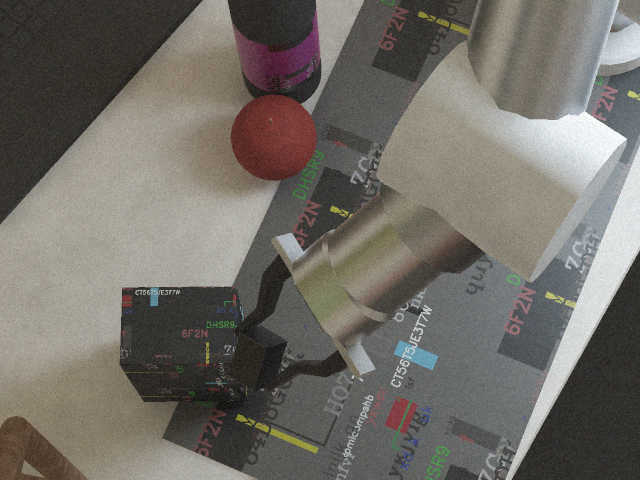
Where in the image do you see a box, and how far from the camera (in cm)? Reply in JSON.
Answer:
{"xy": [181, 342], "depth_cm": 139.0}

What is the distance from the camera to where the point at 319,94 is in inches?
63.57

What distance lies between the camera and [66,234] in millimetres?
1582

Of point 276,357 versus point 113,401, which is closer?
point 276,357

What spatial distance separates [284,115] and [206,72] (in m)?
0.131

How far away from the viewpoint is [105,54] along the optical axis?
1621mm

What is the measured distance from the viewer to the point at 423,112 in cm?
104.0

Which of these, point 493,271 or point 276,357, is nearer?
point 276,357

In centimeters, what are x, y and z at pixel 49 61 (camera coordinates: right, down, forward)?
(-26.0, -17.1, 162.1)

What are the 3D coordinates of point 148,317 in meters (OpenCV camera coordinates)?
(-0.142, 0.064, 1.397)

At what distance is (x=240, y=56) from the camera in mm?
1542

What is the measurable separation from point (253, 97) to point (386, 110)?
0.128 meters

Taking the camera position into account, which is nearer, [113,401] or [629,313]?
[113,401]

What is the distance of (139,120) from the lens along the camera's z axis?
5.292 ft

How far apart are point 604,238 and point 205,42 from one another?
1.396 ft

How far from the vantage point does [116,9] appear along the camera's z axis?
1635 mm

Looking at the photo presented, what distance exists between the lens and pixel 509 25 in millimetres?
1030

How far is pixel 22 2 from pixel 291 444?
0.507m
